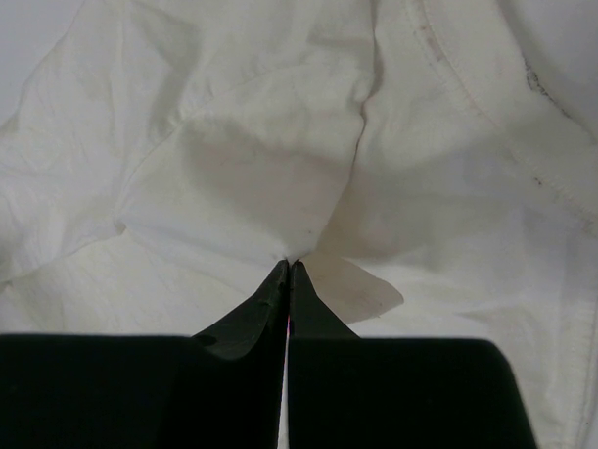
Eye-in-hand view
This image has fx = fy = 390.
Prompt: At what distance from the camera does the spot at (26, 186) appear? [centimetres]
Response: About 37 cm

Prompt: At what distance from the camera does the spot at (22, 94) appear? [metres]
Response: About 0.30 m

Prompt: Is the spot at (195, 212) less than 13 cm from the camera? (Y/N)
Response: N

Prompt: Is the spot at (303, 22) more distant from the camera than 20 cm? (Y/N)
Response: N

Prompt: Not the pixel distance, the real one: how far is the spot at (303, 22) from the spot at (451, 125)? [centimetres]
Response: About 8 cm

